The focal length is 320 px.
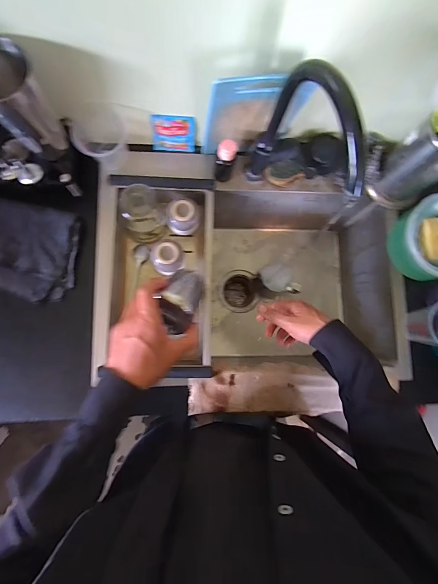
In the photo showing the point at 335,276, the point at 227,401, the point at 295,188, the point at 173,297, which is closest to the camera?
the point at 173,297

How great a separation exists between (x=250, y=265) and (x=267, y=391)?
36.4cm

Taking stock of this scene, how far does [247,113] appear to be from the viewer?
49.2 cm

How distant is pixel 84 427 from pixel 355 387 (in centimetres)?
34.5

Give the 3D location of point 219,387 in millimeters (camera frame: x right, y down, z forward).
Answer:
(2, 174, 571)

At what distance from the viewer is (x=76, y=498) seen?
341 mm

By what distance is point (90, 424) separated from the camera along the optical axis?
0.37 metres

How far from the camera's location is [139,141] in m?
0.60

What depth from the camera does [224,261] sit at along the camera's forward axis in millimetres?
844

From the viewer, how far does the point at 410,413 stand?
41.7 cm

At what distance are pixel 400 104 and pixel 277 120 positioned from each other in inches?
9.64

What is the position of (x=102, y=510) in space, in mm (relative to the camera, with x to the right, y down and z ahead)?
(-116, 218, 314)

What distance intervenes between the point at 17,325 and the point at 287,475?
50.7 cm

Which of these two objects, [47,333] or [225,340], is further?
[225,340]

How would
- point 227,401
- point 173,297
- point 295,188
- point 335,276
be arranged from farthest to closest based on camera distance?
point 335,276, point 295,188, point 227,401, point 173,297

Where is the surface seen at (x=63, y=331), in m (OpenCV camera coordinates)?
(-0.282, 0.072, 0.573)

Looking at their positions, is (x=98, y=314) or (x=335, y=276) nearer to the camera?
(x=98, y=314)

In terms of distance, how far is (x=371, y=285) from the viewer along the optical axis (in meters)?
0.69

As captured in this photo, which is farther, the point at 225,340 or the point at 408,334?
the point at 225,340

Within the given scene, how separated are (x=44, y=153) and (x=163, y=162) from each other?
0.678 feet

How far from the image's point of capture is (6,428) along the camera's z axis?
4.487 ft

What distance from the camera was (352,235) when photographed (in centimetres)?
76.1

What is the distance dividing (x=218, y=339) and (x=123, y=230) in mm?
359
